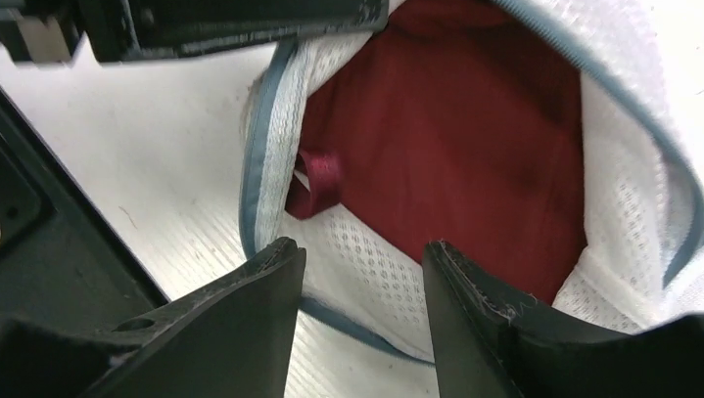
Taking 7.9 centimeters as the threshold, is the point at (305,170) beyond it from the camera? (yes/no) Yes
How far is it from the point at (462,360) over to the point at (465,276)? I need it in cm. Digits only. 2
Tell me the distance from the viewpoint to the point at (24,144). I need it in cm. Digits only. 24
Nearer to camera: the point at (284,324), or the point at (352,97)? point at (284,324)
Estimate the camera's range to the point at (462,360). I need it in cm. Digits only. 9
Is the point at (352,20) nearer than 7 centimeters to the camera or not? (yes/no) No
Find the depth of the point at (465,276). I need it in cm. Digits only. 10
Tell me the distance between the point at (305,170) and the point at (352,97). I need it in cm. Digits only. 4
